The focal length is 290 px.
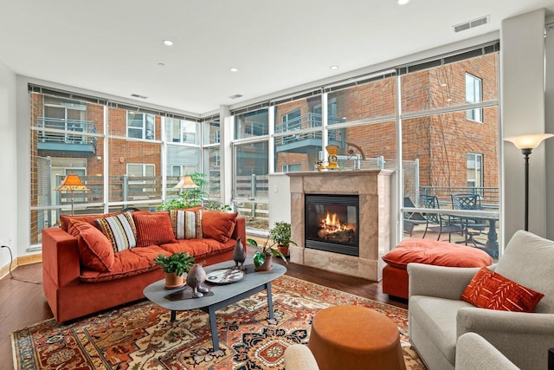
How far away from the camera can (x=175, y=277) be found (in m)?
2.24

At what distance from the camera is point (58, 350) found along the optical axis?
210 cm

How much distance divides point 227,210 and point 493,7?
4963 mm

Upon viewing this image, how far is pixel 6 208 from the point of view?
3959mm

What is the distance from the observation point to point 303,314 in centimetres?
262

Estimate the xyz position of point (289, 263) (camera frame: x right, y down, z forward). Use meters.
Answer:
(0.19, 1.17, 4.35)

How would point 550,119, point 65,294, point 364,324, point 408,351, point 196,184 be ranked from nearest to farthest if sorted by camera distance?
point 364,324 < point 408,351 < point 65,294 < point 550,119 < point 196,184

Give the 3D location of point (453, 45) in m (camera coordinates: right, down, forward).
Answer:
(2.09, -1.65, 3.49)

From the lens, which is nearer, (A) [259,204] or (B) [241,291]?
(B) [241,291]

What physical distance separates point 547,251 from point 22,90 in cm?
615

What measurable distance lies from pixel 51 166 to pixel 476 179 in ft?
20.5

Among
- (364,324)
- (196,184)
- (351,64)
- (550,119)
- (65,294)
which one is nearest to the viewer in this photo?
(364,324)

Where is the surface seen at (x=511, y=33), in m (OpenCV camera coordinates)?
(2.35, -1.52, 2.95)

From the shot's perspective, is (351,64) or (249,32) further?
(351,64)

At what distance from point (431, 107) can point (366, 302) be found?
260 centimetres

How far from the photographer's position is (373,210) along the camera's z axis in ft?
11.9

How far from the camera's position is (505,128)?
3037 mm

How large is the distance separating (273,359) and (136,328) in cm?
120

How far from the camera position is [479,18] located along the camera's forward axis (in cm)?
294

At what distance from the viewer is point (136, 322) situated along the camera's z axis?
249 centimetres

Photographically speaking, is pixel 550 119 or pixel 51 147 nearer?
pixel 550 119

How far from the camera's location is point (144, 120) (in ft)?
19.7

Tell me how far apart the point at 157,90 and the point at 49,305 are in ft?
11.7
